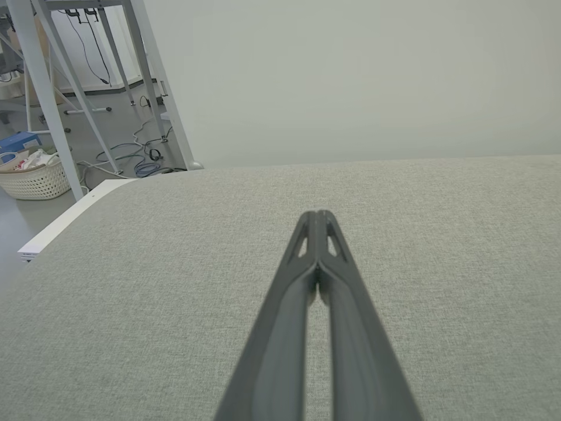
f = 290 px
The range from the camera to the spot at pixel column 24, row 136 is 1447 millimetres.
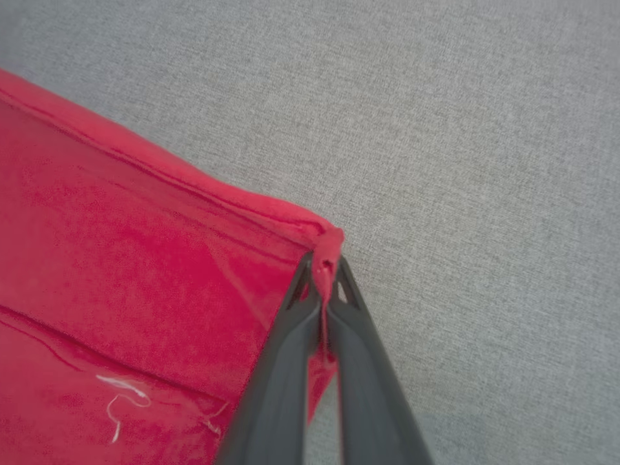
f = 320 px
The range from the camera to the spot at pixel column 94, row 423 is 148 millimetres.
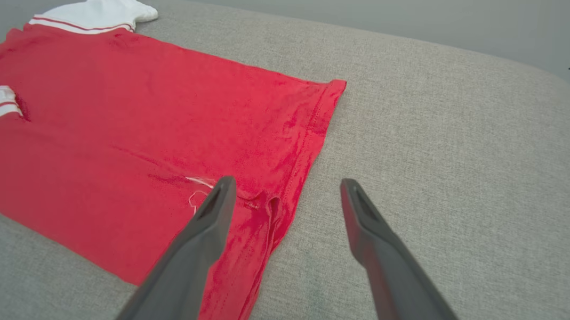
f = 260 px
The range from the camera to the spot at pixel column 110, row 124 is 253 millimetres.
